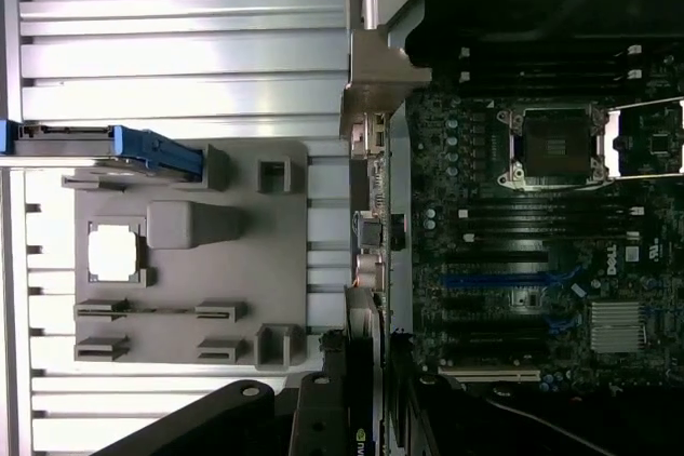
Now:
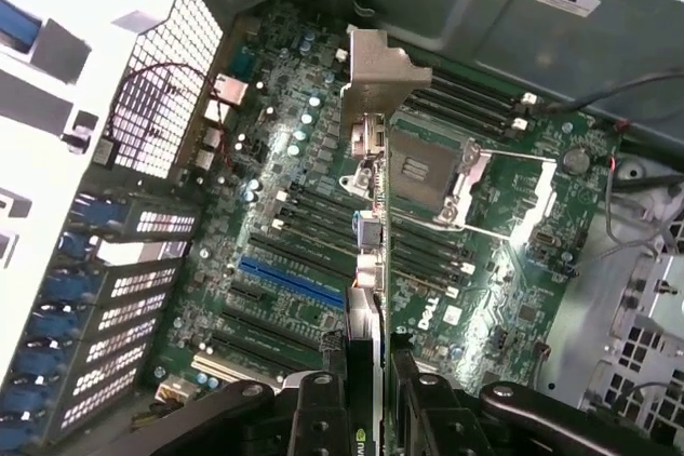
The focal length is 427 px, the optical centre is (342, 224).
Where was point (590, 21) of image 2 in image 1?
out of view
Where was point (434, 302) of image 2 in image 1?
[613, 249]
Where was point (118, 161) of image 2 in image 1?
hidden
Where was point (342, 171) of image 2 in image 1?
[495, 173]
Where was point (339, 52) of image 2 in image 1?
[463, 74]
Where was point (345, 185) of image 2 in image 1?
[503, 183]
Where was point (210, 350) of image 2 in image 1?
[450, 363]
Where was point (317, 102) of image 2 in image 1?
[455, 123]
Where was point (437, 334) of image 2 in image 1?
[625, 274]
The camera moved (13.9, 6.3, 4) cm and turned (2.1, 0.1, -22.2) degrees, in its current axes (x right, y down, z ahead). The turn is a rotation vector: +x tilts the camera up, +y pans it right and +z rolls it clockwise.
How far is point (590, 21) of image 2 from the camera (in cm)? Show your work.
Match in image 1: out of view, so can't triangulate
Depth: about 23.3 cm
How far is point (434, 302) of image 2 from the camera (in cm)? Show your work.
Match in image 1: (613, 249)
Lens distortion: small
Corrected for the turn = (613, 249) rotated by (-2.1, -0.1, 22.2) degrees = (581, 365)
Shift in x = 581 - 434 = 147 px
Pixels from centre = 581 - 342 = 239 px
Depth = (focal length * move right - pixels from centre * move ahead) / shift = (427 * 13.9 - 239 * 4) / 147 = (5935.3 - 956) / 147 = 4979.3 / 147 = 33.9 cm
